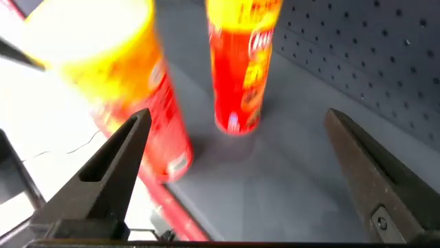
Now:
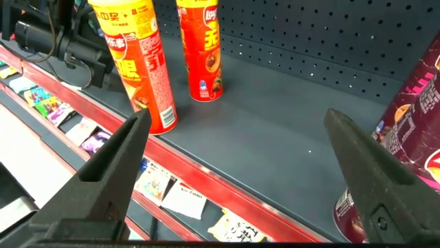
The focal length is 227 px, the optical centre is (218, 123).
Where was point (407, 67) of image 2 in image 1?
out of view
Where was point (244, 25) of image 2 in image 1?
[310, 21]
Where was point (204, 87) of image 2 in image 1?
[235, 121]
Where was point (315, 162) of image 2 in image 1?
out of view
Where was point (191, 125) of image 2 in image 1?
[209, 169]
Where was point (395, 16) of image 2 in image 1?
out of view
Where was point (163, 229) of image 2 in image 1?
hidden
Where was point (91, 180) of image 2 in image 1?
on the gripper
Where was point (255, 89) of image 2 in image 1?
[304, 121]
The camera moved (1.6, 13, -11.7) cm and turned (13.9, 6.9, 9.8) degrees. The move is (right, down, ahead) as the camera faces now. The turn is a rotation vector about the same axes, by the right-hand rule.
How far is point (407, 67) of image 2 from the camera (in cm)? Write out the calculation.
Match in image 1: out of view, so can't triangulate
Estimated depth ≈ 36.8 cm
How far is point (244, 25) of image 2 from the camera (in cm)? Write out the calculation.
Match in image 1: (310, 21)
Lens distortion: small
Corrected for the turn = (310, 21) rotated by (-13.9, -6.9, -9.8) degrees = (262, 74)
Disparity in y = 74 − 25 = 49 px
Pixels from centre = 74 − 123 = -49 px
Depth = (focal length × move down − pixels from centre × move ahead) ÷ disparity = (227 × 13 − (-49) × (-11.7)) ÷ 49 = (2951 − 573.3) ÷ 49 = 2377.7 ÷ 49 = 48.5 cm
